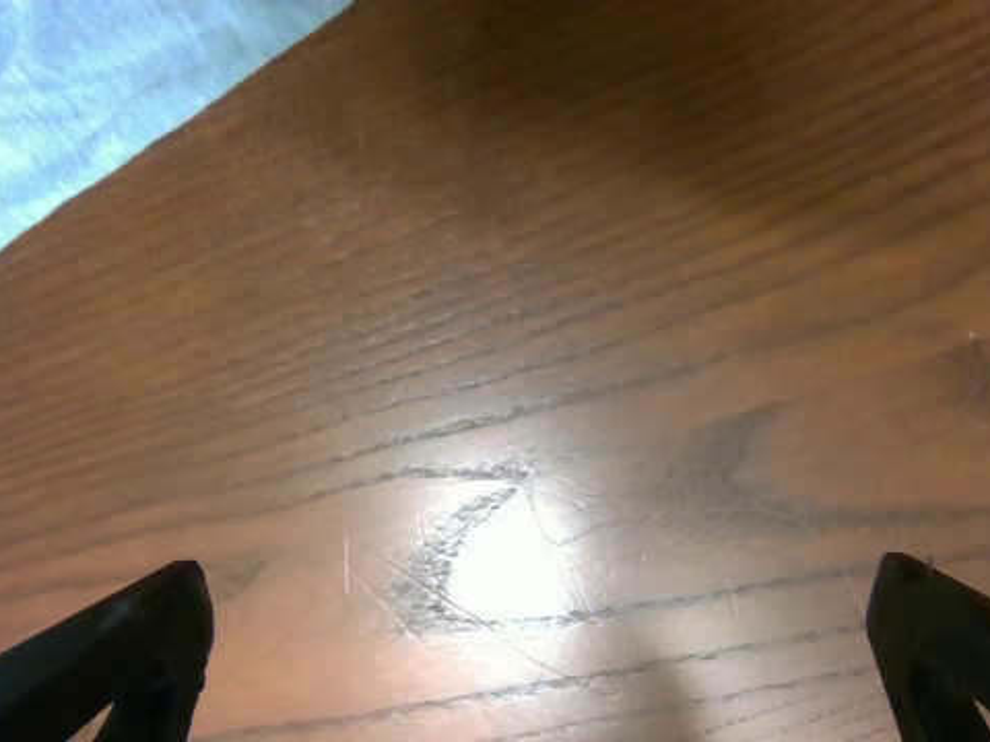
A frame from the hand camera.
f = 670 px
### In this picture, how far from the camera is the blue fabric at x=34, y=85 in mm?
~178 millimetres

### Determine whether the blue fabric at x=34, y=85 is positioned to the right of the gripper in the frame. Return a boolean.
False

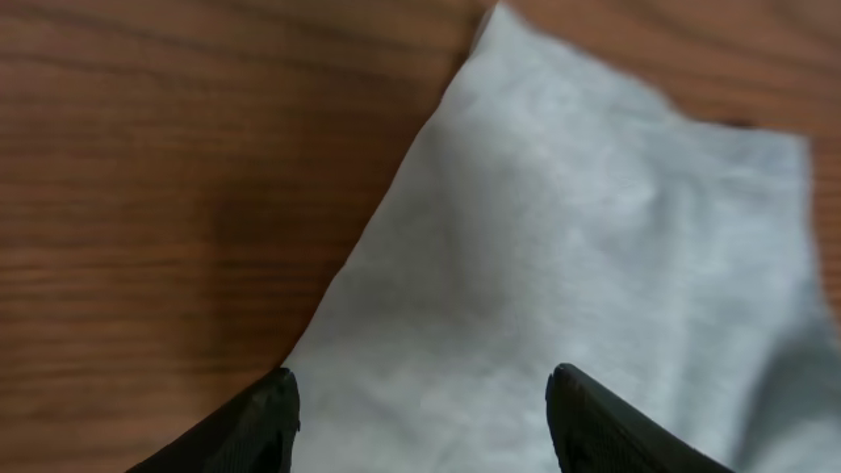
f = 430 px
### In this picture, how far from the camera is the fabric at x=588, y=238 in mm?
~157 millimetres

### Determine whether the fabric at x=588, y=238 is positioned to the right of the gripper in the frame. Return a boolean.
True

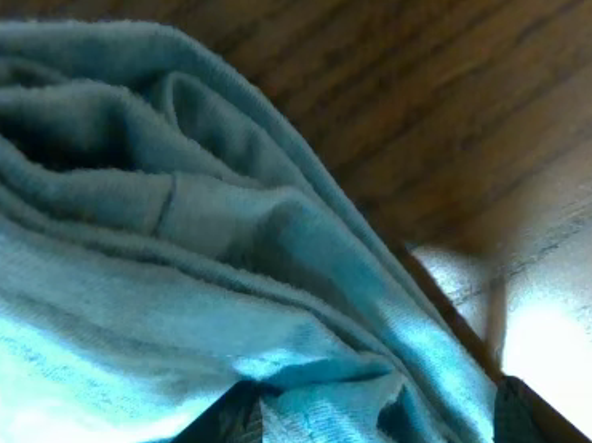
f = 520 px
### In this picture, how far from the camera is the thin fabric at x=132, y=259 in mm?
~75 millimetres

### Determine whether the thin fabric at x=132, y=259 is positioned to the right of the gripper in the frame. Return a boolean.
False

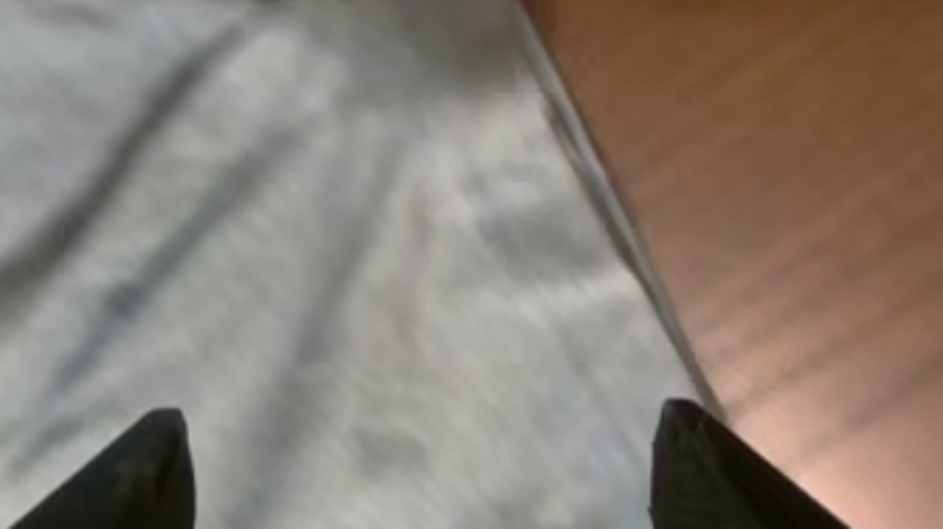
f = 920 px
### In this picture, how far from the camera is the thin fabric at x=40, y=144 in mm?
~173 millimetres

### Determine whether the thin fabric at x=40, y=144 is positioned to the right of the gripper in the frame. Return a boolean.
False

